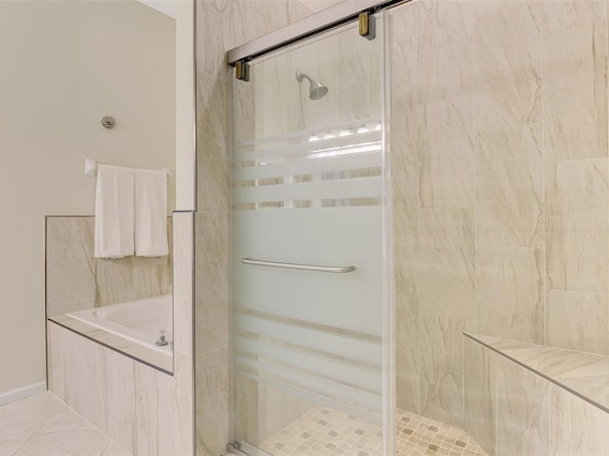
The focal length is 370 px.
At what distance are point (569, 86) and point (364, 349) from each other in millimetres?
1642

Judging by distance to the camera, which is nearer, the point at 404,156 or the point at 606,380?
the point at 606,380

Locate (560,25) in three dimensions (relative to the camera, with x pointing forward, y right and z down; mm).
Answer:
(1841, 1256, -998)

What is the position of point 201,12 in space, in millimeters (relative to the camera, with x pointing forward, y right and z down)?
(1576, -439, -915)

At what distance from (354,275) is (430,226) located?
1.03m

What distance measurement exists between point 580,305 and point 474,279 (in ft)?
1.58

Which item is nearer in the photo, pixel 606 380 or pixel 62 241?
pixel 606 380

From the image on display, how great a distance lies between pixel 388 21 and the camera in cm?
129

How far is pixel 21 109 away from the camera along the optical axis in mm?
2360

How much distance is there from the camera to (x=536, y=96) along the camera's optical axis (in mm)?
1898

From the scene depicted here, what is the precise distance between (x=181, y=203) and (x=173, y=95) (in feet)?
6.50

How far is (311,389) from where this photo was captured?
1467mm

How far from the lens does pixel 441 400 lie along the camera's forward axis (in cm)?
215

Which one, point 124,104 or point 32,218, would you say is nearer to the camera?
point 32,218

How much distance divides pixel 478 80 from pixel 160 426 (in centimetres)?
235

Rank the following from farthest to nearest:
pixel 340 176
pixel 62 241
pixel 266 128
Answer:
pixel 62 241, pixel 266 128, pixel 340 176

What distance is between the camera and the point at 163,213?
9.85ft

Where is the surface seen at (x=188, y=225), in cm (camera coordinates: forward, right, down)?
(157, -49, -1)

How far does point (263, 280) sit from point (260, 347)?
0.29 metres

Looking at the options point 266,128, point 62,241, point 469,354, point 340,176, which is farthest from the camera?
point 62,241

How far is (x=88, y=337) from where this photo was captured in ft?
6.74

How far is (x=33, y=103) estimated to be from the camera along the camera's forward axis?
241 centimetres

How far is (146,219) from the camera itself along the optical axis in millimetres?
2906
